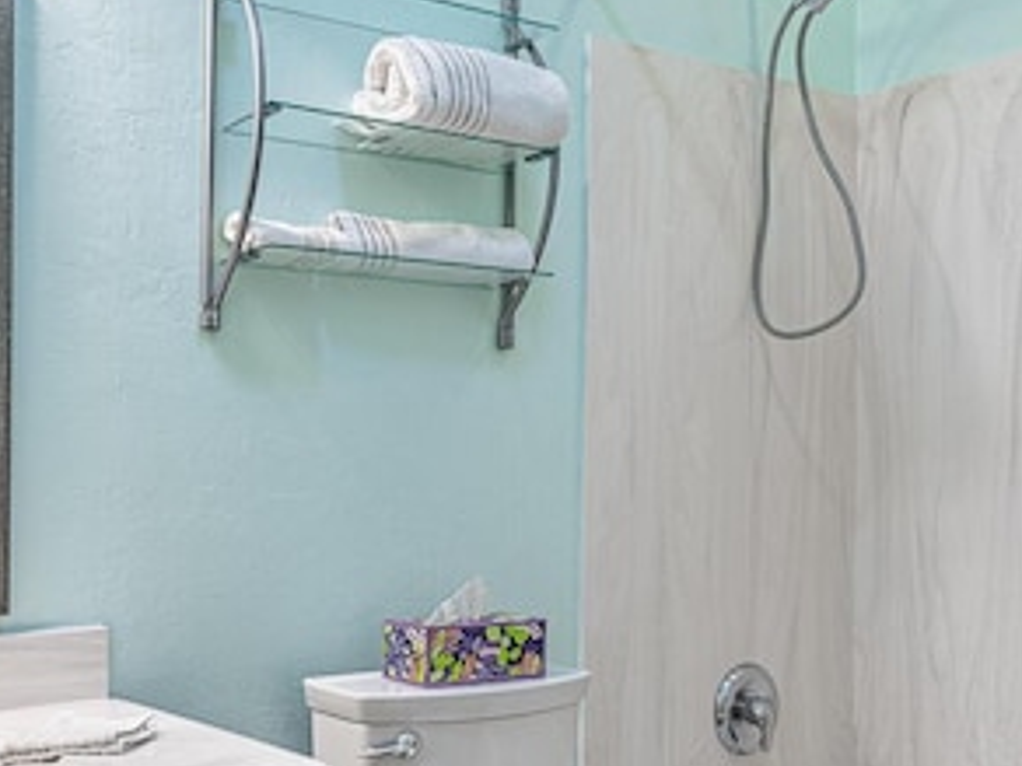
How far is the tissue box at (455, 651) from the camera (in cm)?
204.3
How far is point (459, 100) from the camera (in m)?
2.082
